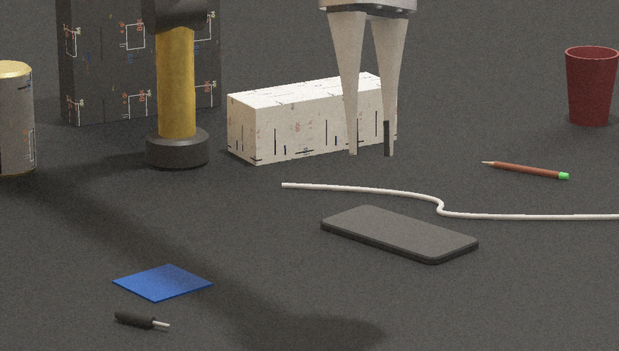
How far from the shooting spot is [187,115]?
78.93 inches

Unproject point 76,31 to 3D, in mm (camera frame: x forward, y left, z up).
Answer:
(2134, 286, 176)

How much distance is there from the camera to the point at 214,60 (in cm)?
223.7

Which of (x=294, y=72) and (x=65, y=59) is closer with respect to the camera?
(x=65, y=59)

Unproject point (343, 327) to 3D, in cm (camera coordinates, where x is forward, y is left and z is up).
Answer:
(157.9, -3.1, -13.7)

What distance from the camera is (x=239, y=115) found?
80.16 inches

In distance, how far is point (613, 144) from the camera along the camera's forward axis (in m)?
2.102

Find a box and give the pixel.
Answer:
(301, 120)

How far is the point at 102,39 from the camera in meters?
2.153

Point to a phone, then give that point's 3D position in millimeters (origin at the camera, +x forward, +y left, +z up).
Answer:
[400, 234], at (1784, -93, -60)

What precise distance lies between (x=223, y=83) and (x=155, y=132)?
1.140 ft

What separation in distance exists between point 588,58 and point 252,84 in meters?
0.459

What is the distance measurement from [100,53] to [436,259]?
0.626m

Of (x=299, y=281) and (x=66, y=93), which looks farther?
(x=66, y=93)

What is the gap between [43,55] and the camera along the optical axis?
2.505 metres

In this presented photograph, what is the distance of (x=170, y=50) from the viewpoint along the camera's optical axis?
6.479 ft

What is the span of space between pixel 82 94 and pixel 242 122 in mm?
244

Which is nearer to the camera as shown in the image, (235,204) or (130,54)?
(235,204)

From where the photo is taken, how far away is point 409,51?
8.294 ft
